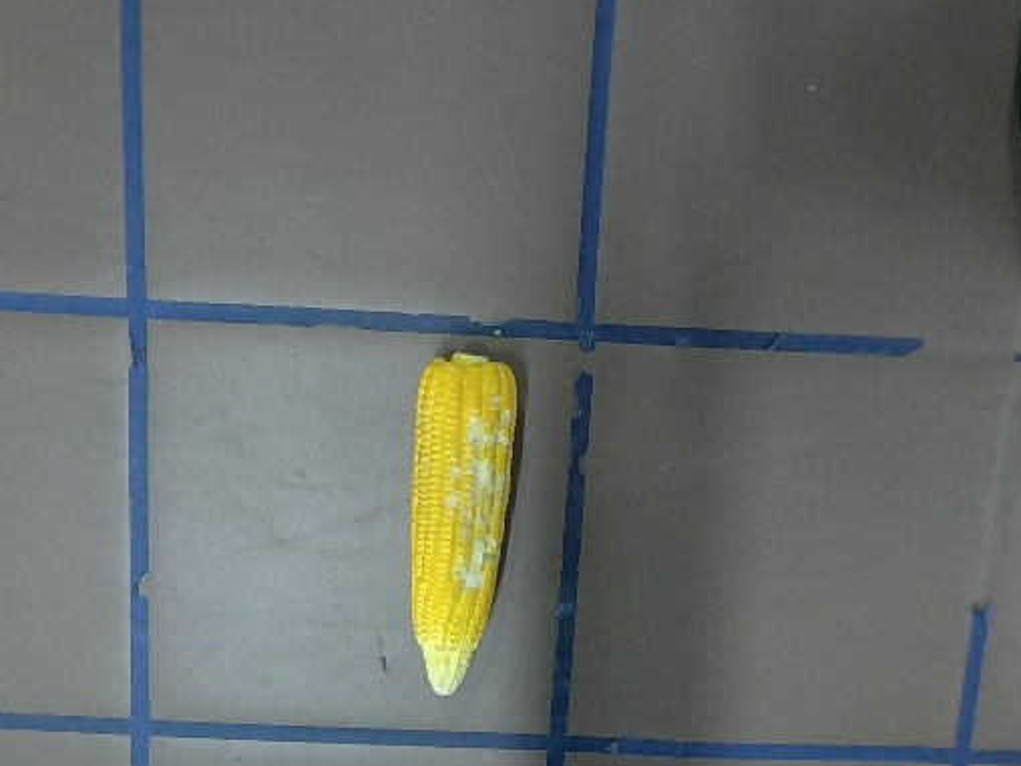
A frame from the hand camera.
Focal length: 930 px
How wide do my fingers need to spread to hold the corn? 4.8 cm
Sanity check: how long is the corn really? 18.3 cm
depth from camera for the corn 46.2 cm
